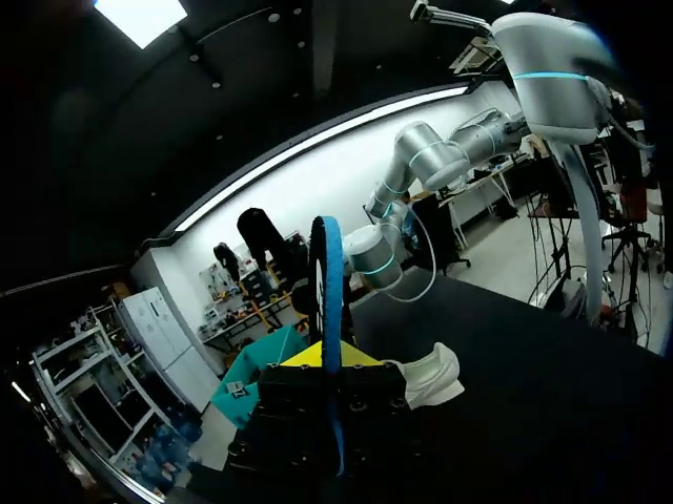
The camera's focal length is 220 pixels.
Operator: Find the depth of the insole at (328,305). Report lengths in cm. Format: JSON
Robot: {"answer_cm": 8.9}
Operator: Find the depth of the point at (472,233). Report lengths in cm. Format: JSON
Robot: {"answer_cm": 315.5}
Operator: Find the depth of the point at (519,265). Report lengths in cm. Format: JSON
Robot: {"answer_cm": 162.6}
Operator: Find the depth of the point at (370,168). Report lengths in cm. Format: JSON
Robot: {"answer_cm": 324.3}
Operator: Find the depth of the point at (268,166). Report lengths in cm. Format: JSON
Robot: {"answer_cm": 294.8}
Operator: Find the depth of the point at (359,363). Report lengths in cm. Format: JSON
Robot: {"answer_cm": 9.5}
